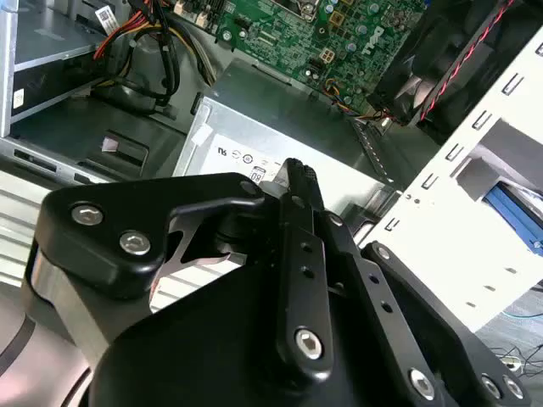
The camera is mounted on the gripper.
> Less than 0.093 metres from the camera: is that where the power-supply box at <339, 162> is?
no
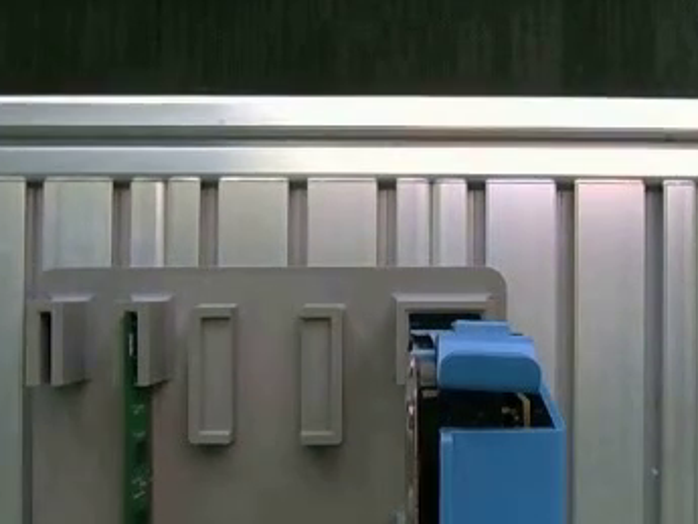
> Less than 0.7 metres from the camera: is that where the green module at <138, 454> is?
yes
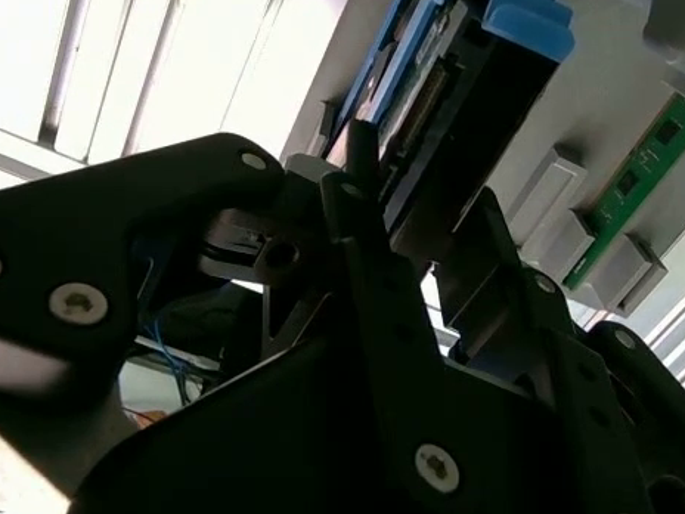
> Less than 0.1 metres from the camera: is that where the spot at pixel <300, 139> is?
no
